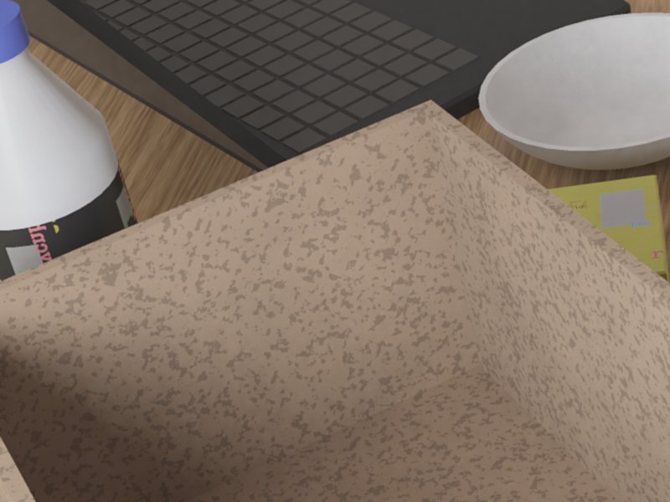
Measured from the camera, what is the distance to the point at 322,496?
2.290 ft

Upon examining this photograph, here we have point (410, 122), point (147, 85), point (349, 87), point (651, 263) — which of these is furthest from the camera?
point (349, 87)

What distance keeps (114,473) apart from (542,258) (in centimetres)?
18.1

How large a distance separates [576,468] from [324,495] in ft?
0.308

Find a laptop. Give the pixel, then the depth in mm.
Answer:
[296, 59], 983 mm

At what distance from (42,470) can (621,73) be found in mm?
372

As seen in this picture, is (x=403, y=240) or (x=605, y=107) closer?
(x=403, y=240)

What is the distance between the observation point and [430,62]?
3.119 feet

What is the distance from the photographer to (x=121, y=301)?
0.664 m

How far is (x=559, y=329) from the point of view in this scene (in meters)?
0.646

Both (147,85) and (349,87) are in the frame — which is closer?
(147,85)

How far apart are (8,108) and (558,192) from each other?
0.239 m

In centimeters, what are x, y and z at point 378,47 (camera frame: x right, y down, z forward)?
(2.2, -10.6, 97.7)

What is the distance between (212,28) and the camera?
3.407ft

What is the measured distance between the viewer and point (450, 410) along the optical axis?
72.5cm

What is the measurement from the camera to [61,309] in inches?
25.78

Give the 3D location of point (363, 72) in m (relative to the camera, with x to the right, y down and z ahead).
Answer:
(0.015, -0.091, 0.955)

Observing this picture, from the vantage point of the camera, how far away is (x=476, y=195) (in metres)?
0.668
